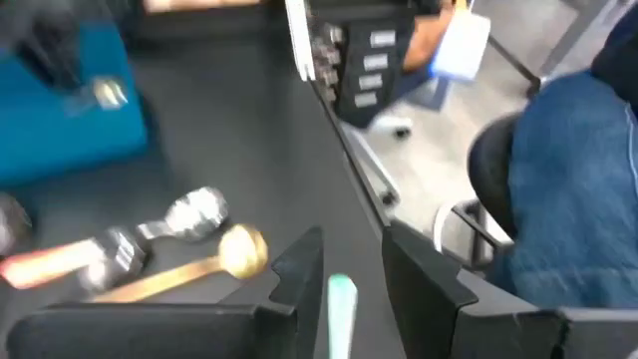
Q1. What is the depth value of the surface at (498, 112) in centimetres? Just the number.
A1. 164.6

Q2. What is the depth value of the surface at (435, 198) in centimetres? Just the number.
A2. 128.7

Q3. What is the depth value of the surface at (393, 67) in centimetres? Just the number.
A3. 59.4

